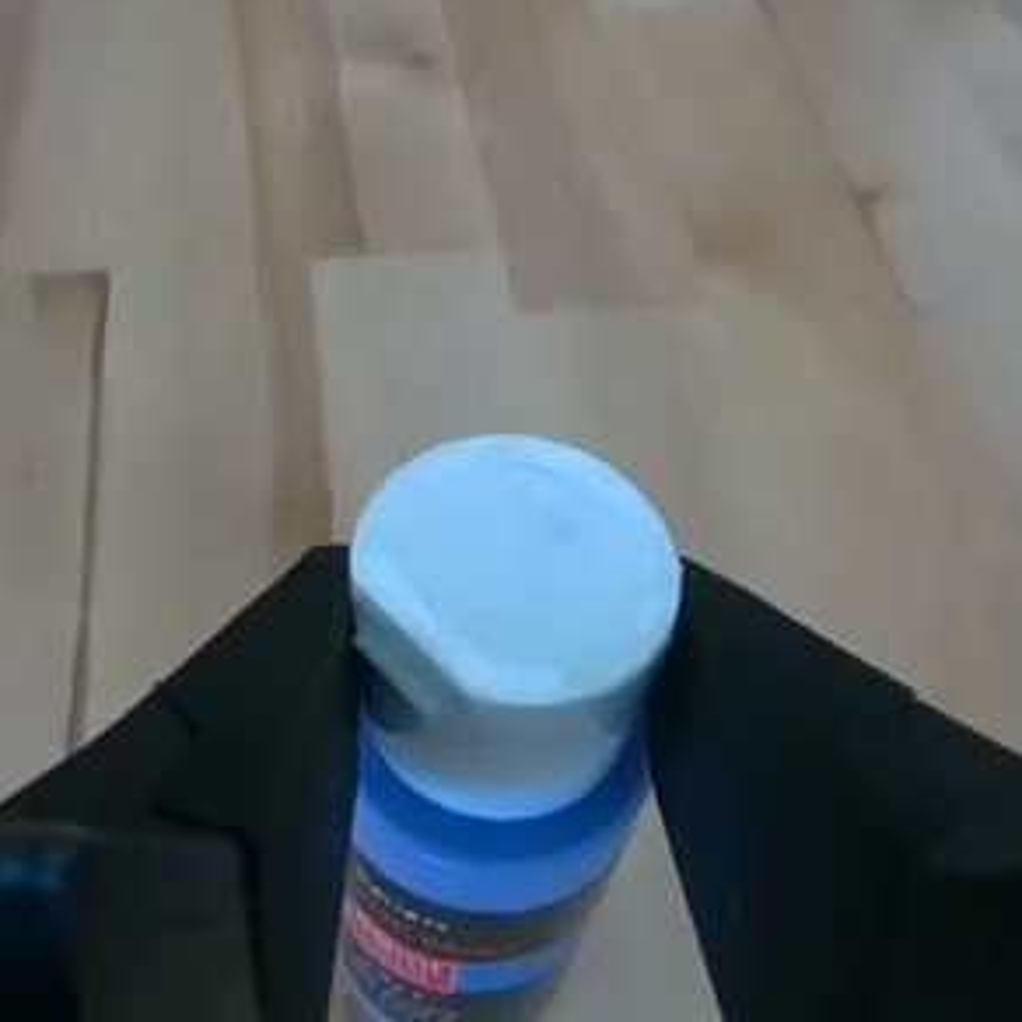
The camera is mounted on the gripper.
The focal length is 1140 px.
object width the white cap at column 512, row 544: 2.5 cm
